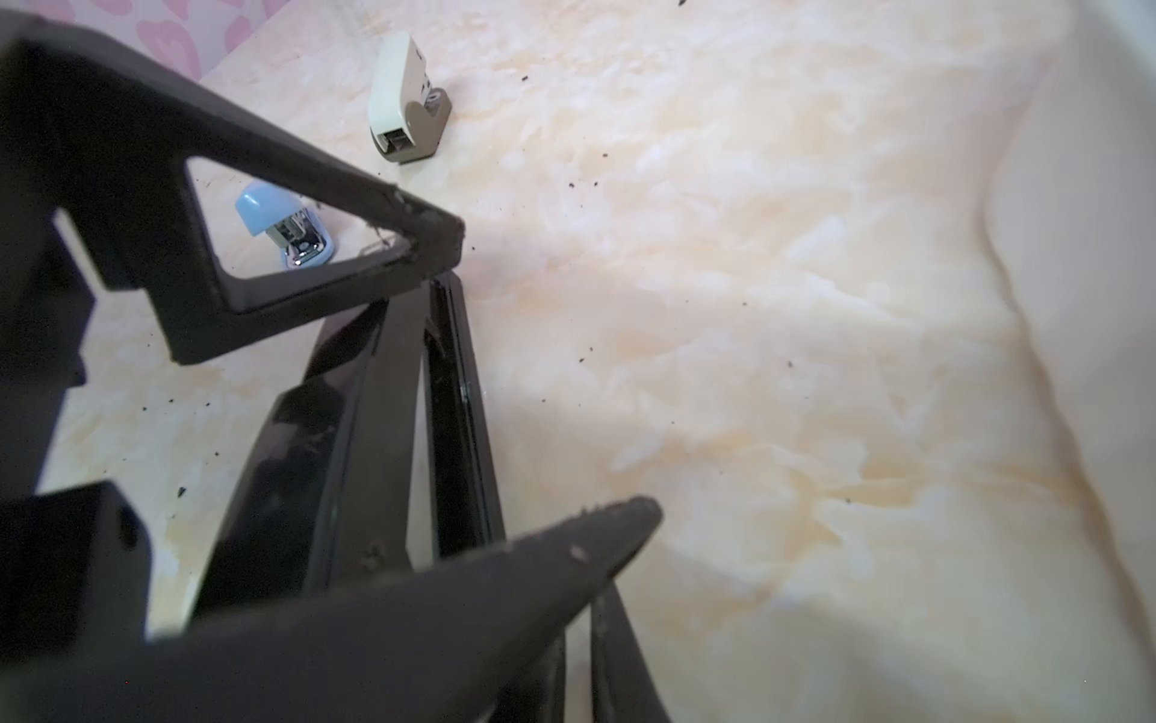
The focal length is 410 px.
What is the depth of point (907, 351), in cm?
11.9
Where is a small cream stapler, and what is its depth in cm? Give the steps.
Location: (411, 106)
Endpoints: (371, 92), (451, 105)
Size in the image = sqrt((451 - 371)^2 + (105 - 92)^2) = 81 px
Actual size ≈ 4.8 cm
Distance from the camera = focal length * actual size / size in the image = 410 * 4.8 / 81 = 24.3 cm
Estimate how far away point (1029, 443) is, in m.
0.101
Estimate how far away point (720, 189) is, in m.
0.168
